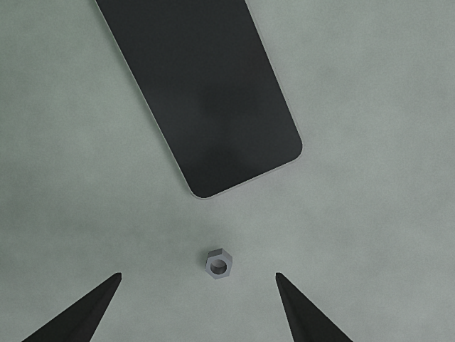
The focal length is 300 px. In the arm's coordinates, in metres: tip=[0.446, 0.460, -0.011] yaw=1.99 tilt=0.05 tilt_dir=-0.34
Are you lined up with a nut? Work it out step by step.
Nut: at (220, 270)
Going straight down, the gripper lands at: (205, 241)
Error right in the picture ≈ 0.010 m
Error up in the picture ≈ -0.019 m
Picture right, in the arm's axes = (cos(yaw), sin(yaw)) = (cos(1.99), sin(1.99)) = (-0.407, 0.913)
Picture up, in the arm's axes = (-sin(yaw), cos(yaw)) = (-0.913, -0.407)
Move = error right * picture right + error up * picture up = 0.010 * (-0.407, 0.913) + (-0.019) * (-0.913, -0.407) = (0.013, 0.017) m
Goal = tip + move = (0.446, 0.460) + (0.013, 0.017) = (0.459, 0.477) m
Length of the move = sqrt(0.013^2 + 0.017^2) = 0.021 m
Lined up (within 0.02 m)? 0.021 >= 0.02, so no
